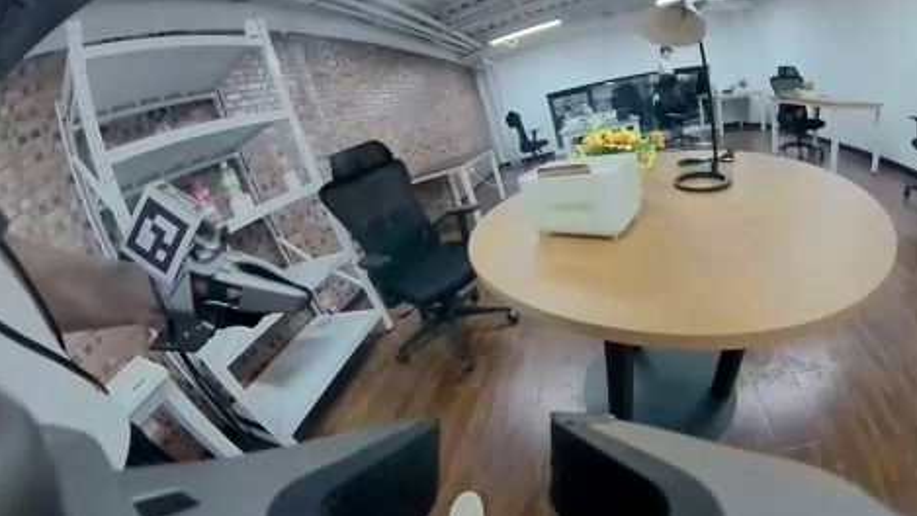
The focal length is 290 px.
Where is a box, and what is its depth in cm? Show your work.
Location: (585, 200)
Opposite edges: (579, 158), (586, 235)
Size in the image = √((586 − 579)² + (235 − 158)²) = 77 px
Actual size ≈ 13.4 cm
Depth = focal length × actual size / size in the image = 290 × 13.4 / 77 = 50.5 cm
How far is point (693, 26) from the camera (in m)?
0.413
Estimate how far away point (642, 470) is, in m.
0.062
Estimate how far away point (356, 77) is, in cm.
236.8
